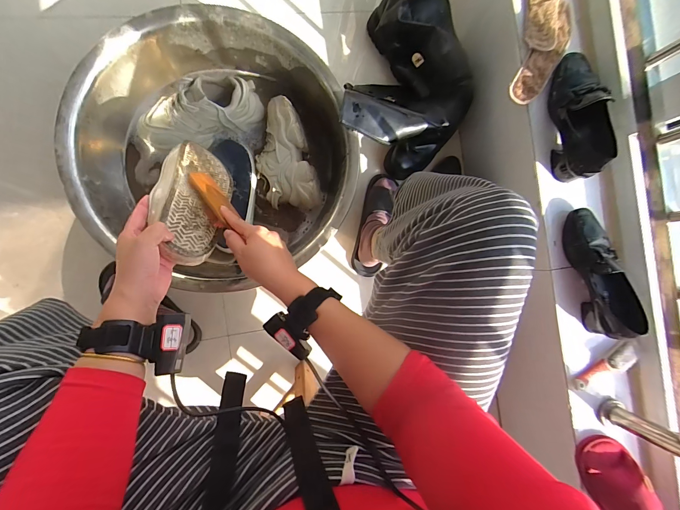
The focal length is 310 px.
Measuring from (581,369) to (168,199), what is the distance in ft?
2.748

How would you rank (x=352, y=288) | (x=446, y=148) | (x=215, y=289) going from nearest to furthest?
(x=215, y=289), (x=352, y=288), (x=446, y=148)

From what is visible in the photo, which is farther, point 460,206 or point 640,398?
point 640,398

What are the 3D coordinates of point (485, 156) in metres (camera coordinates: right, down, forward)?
(0.383, -0.262, 0.810)

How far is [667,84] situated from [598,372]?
21.66 inches

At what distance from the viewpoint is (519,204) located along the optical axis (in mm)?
324

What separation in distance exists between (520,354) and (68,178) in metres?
1.003

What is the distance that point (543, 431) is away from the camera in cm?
66.7

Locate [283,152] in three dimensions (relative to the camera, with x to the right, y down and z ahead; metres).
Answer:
(-0.129, -0.234, 0.698)

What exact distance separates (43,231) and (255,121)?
56.4cm

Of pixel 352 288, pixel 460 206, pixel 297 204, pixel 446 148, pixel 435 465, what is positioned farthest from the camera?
pixel 446 148

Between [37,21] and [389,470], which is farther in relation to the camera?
[37,21]

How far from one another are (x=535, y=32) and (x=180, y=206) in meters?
0.762

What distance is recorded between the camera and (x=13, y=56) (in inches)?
28.60

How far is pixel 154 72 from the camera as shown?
0.751 meters

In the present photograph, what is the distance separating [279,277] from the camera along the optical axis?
0.390 m

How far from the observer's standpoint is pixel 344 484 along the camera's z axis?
12.99 inches

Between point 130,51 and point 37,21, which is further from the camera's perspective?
point 37,21

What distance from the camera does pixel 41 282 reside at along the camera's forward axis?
0.709 metres

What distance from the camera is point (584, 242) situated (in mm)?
613

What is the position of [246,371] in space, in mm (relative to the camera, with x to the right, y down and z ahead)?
(-234, 291, 766)

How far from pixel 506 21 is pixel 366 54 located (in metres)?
0.347

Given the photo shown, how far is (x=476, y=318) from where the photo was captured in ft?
1.074
